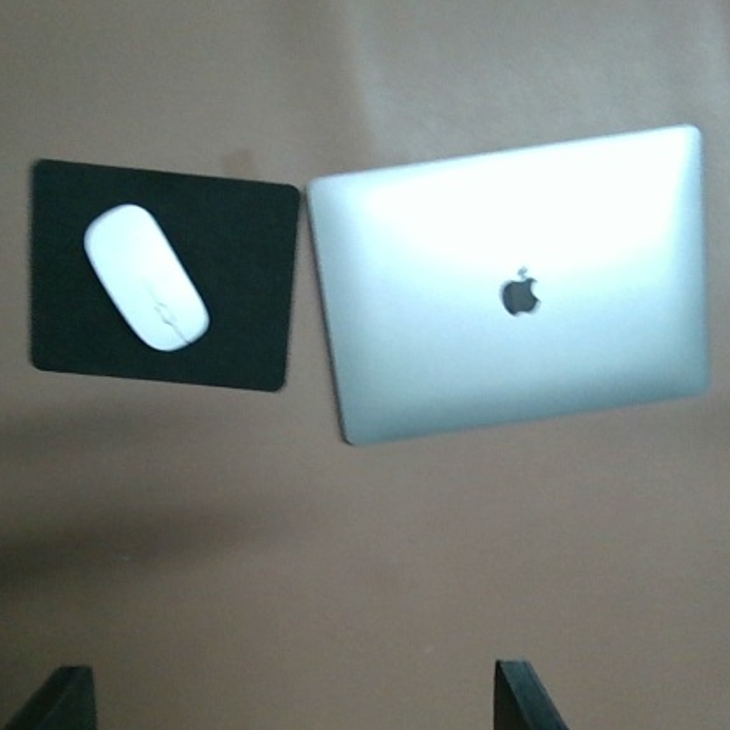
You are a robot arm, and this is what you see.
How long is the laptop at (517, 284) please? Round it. Approx. 0.30 meters
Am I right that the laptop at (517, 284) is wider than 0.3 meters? No
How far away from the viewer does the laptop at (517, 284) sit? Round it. Approx. 0.53 meters
